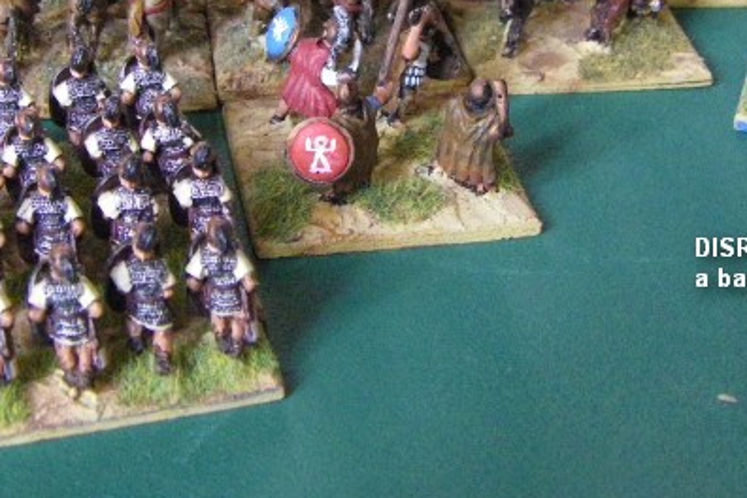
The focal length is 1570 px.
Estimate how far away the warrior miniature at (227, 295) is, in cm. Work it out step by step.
Endpoints: (200, 235), (254, 345)
Actual size ≈ 1.5 cm
Size in the image = sqrt((254 - 200)^2 + (345 - 235)^2) = 123 px
Distance = focal length * actual size / size in the image = 1570 * 1.5 / 123 = 19.1 cm
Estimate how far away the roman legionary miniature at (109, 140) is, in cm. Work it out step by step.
Endpoints: (113, 95), (99, 185)
Actual size ≈ 1.3 cm
Size in the image = sqrt((113 - 99)^2 + (185 - 95)^2) = 91 px
Distance = focal length * actual size / size in the image = 1570 * 1.3 / 91 = 22.4 cm
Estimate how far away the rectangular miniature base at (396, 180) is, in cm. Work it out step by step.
Endpoints: (236, 184), (513, 164)
Actual size ≈ 4.2 cm
Size in the image = sqrt((513 - 236)^2 + (184 - 164)^2) = 278 px
Distance = focal length * actual size / size in the image = 1570 * 4.2 / 278 = 23.7 cm
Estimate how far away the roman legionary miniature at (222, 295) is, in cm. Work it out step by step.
Endpoints: (201, 233), (255, 343)
Actual size ≈ 1.5 cm
Size in the image = sqrt((255 - 201)^2 + (343 - 233)^2) = 123 px
Distance = focal length * actual size / size in the image = 1570 * 1.5 / 123 = 19.1 cm
